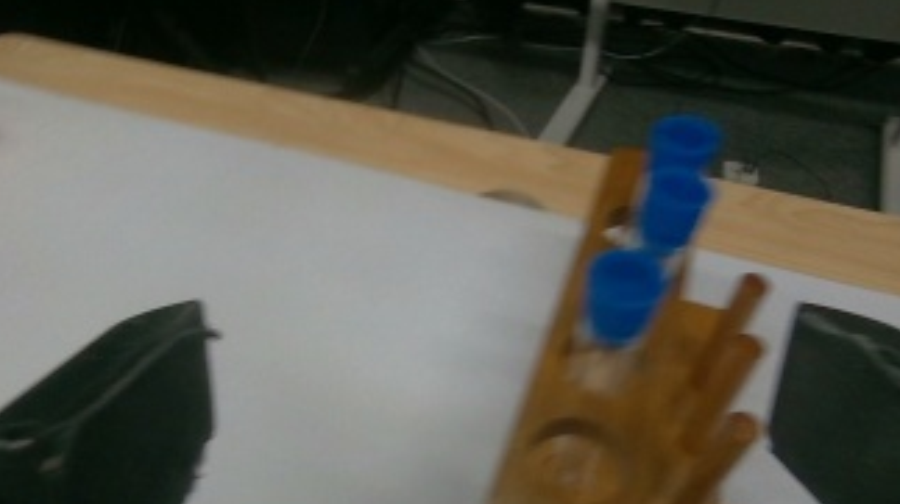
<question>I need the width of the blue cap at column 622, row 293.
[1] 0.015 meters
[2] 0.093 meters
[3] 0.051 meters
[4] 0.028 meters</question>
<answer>[1] 0.015 meters</answer>
